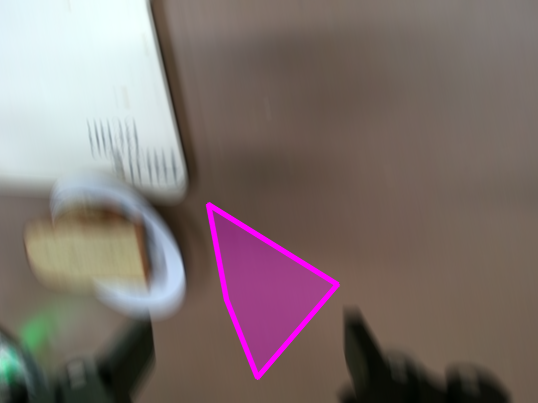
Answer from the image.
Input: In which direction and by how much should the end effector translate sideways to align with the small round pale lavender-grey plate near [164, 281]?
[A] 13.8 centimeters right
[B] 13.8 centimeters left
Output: B
